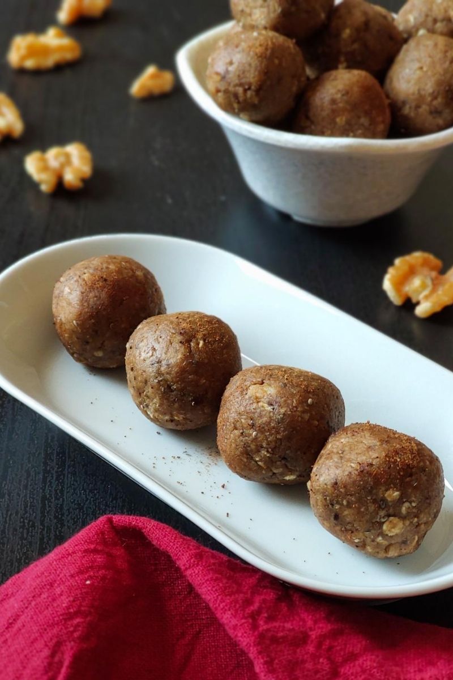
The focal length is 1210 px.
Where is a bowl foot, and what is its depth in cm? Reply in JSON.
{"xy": [329, 221], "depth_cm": 42.6}
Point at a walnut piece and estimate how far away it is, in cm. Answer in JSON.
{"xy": [43, 50], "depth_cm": 52.1}
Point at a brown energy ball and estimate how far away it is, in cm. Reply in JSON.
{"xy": [376, 489], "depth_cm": 30.2}
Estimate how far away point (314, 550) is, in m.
0.318
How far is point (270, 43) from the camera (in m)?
0.375
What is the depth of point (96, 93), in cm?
51.0
